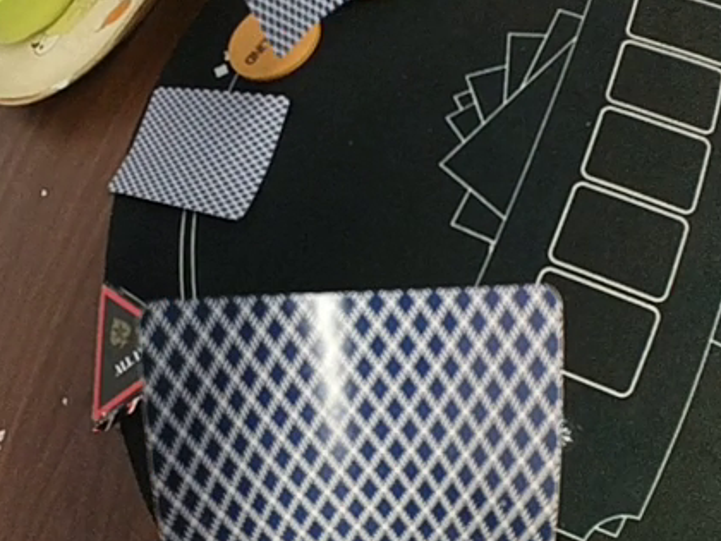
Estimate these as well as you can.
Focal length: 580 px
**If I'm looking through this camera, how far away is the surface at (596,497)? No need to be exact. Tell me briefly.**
17 centimeters or so.

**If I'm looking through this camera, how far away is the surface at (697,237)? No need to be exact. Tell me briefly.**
18 centimeters or so.

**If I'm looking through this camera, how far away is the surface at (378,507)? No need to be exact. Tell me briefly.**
7 centimeters or so.

